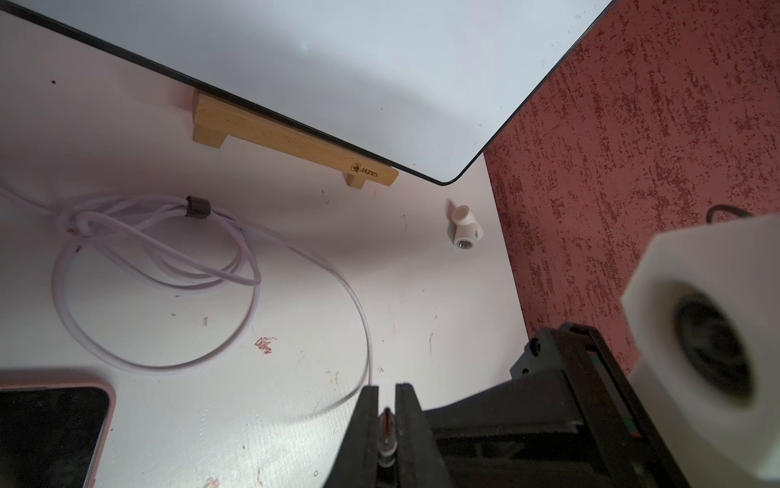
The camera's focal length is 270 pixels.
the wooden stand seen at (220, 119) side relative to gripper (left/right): left
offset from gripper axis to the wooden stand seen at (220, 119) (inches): 4.6 to the left, 2.9 up
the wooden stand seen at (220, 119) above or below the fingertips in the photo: above
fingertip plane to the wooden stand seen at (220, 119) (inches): 5.8
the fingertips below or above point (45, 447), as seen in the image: above
